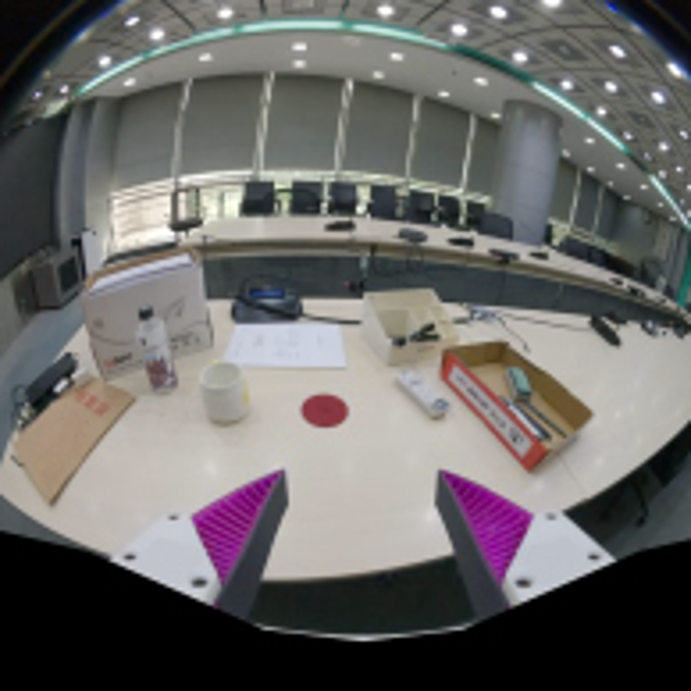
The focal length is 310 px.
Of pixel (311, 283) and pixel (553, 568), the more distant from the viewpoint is pixel (311, 283).
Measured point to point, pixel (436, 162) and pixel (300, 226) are 4.39 meters apart.
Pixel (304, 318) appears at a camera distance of 0.91 meters.
